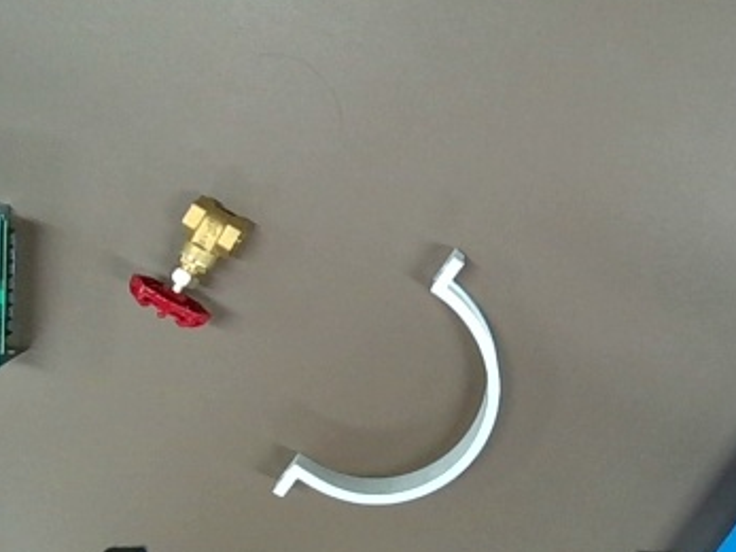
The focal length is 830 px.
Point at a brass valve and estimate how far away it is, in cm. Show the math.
Position in the image: (217, 232)
Opposite edges: (177, 292), (226, 210)
Size in pixels = √((226 - 177)² + (292 - 210)²) = 96 px
Actual size ≈ 5.8 cm
Depth = focal length × actual size / size in pixels = 830 × 5.8 / 96 = 50.1 cm
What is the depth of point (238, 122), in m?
0.502
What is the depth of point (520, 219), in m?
0.516
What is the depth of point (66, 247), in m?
0.522
